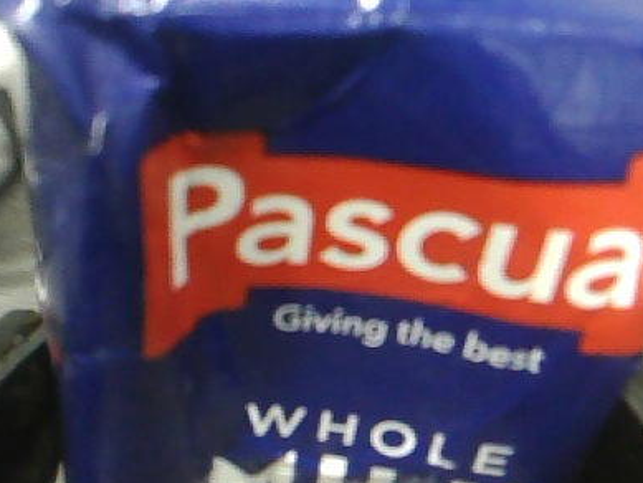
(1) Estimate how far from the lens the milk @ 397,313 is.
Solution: Roughly 2.7 inches
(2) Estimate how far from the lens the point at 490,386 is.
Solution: Roughly 3.0 inches
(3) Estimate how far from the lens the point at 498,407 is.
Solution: Roughly 3.0 inches
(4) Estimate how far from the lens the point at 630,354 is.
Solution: Roughly 2.9 inches
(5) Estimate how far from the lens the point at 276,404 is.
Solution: Roughly 3.0 inches
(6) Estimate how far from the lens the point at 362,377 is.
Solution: Roughly 3.0 inches
